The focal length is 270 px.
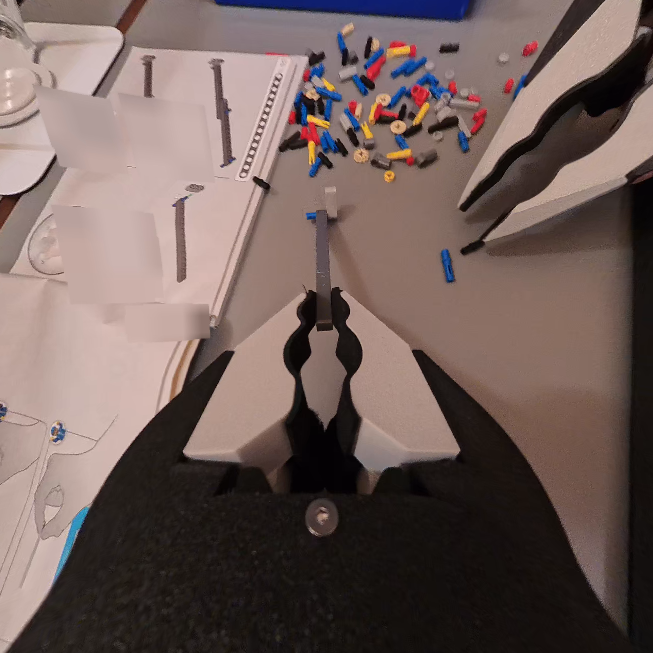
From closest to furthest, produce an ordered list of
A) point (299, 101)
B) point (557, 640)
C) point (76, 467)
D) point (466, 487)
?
point (557, 640) < point (466, 487) < point (76, 467) < point (299, 101)

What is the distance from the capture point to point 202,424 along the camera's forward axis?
71 mm

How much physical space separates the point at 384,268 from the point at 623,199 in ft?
0.574

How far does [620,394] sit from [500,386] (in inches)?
2.62

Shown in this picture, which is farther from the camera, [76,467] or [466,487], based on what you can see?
[76,467]

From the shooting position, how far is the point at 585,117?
0.215m

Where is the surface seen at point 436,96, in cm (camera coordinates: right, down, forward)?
(9.4, -19.6, 23.4)

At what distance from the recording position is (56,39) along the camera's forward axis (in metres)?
0.310

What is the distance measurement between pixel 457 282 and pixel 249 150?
0.206 metres

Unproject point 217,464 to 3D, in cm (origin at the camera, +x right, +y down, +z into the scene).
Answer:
(-2.5, 3.1, 6.2)

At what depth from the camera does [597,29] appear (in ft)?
0.414

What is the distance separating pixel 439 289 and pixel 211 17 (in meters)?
0.387

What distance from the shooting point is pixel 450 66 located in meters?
0.245

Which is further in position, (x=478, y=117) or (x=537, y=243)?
(x=478, y=117)

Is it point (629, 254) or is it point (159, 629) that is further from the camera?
point (629, 254)

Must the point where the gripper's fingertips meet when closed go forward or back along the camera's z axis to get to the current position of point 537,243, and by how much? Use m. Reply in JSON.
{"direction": "forward", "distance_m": 0.040}

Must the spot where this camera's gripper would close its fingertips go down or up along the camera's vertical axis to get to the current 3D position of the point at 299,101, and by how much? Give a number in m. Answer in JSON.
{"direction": "up", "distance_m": 0.189}

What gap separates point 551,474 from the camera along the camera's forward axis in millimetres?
156

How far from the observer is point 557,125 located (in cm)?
21.7

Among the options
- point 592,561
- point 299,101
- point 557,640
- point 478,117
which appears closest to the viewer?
point 557,640

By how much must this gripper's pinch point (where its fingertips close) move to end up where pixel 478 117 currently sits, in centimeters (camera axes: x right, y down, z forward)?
(12.3, -15.5, 6.9)

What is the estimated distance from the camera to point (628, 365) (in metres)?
0.166

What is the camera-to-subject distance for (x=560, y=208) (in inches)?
5.83

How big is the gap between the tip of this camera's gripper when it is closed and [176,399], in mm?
93

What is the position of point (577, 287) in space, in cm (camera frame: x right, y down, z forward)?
(16.7, -2.6, 18.2)

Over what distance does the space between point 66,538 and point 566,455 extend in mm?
304

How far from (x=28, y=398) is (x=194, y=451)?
0.743ft
